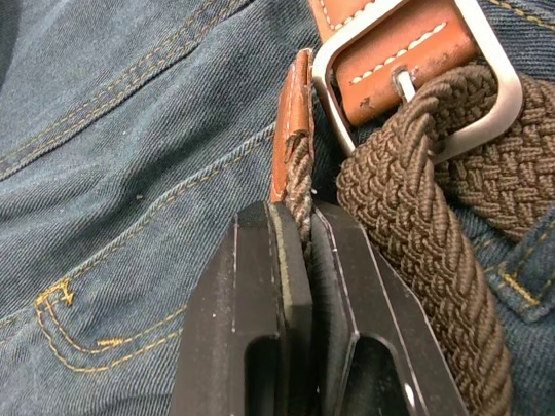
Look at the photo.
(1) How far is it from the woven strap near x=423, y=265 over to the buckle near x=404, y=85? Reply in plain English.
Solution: Measured in 3D, the distance from the woven strap near x=423, y=265 to the buckle near x=404, y=85 is 4.1 cm.
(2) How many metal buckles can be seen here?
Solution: One
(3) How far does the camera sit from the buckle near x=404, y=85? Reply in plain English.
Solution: From the lens, the buckle near x=404, y=85 is about 9.3 cm away.
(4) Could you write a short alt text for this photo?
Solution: A dark gripper closes on the leather-tipped end of a woven brown belt lying over blue denim.
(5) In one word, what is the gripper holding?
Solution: Belt
